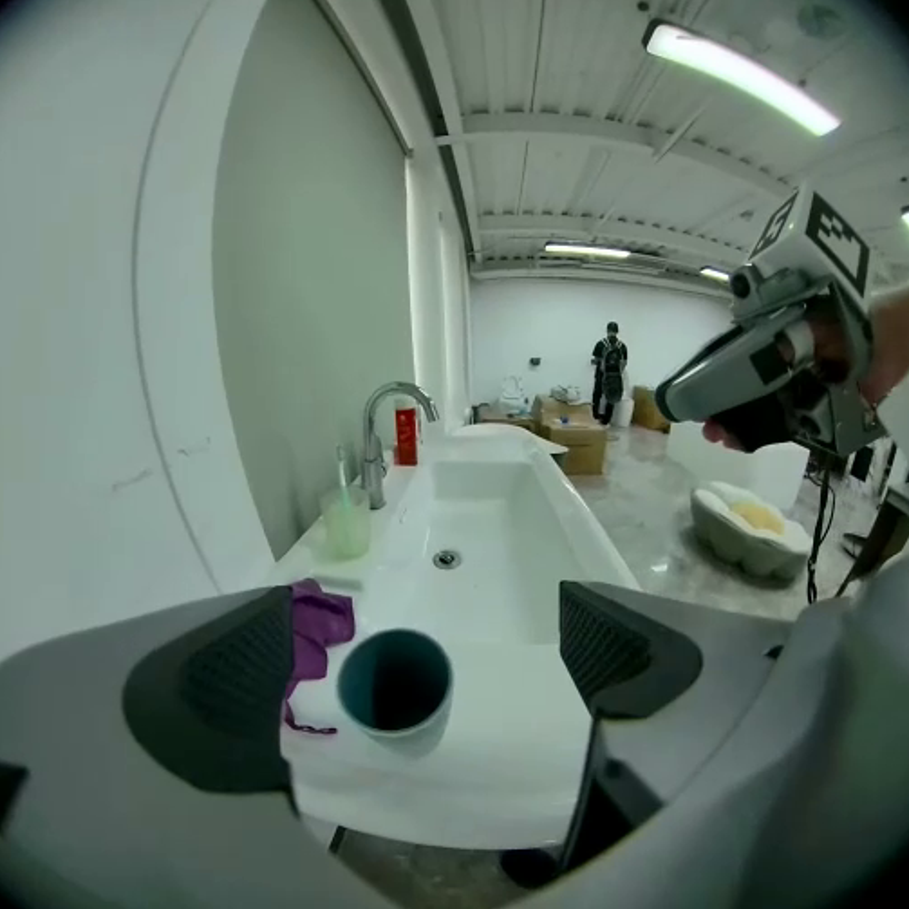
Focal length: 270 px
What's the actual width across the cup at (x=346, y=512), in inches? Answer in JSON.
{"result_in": 2.8}

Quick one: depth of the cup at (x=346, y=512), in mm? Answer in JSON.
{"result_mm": 406}

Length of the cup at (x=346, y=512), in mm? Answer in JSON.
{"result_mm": 114}

